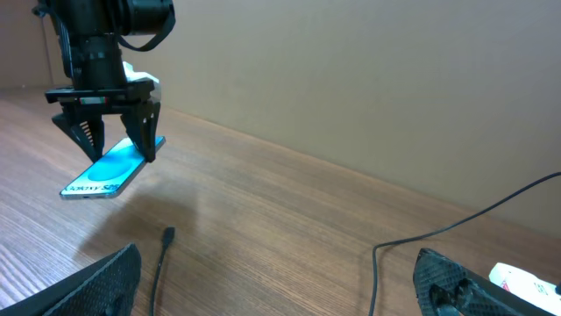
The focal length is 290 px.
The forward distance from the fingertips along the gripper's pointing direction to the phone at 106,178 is 0.215 m.
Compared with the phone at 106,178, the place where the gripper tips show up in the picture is lower.
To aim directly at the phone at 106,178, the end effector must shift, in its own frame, down.
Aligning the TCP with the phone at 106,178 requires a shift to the left.
